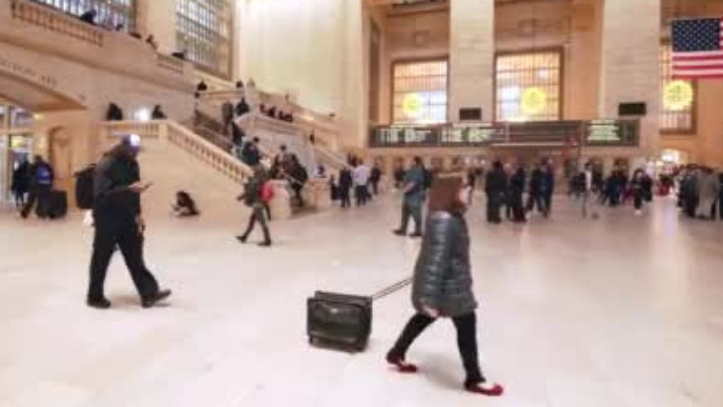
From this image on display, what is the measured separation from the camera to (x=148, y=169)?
11487 millimetres

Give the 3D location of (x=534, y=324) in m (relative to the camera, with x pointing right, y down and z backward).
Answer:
(1.41, 0.97, -3.71)

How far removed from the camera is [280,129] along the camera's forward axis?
17.1 metres

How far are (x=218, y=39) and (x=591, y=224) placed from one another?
2348 cm

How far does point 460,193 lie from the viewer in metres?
2.46

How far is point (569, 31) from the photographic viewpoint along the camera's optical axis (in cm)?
2795

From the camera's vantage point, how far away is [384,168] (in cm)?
2566

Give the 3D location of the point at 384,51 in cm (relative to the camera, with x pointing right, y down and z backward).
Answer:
(166, -1157, -3194)

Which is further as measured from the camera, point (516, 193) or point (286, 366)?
point (516, 193)

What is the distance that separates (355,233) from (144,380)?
5.96m

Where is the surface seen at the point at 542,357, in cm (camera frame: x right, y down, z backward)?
(121, 102, -307)

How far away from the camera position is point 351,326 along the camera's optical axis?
301cm

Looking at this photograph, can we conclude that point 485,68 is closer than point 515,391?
No

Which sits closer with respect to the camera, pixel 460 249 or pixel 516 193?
pixel 460 249

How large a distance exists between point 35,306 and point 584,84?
29684 millimetres

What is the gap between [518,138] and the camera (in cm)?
2187

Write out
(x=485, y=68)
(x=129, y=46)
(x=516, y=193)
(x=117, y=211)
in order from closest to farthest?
1. (x=117, y=211)
2. (x=516, y=193)
3. (x=129, y=46)
4. (x=485, y=68)

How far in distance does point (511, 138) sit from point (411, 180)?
15.8m

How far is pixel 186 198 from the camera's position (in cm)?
1081

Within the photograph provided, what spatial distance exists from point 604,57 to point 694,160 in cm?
998

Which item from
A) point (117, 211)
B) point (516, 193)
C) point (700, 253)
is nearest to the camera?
point (117, 211)

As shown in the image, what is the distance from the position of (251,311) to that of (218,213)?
747 centimetres

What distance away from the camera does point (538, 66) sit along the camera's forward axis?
96.5 feet
